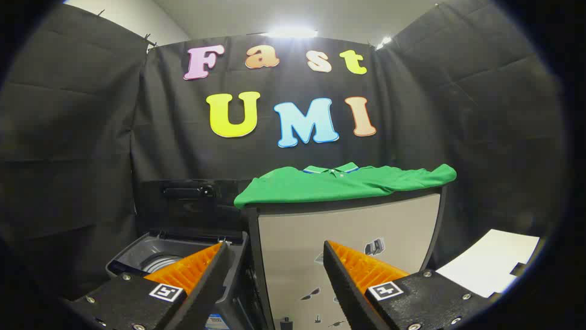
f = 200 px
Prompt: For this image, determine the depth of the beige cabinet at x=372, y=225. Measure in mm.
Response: 311 millimeters

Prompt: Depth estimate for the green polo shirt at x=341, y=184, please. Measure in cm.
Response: 35.4 centimeters

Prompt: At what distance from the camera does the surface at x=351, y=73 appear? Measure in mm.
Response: 1217 millimeters

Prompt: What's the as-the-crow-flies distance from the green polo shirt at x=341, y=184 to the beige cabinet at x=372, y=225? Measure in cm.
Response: 10.3 centimeters

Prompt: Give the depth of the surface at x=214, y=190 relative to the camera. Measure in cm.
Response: 53.5 centimeters

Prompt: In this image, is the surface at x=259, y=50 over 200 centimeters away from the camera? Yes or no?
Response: no

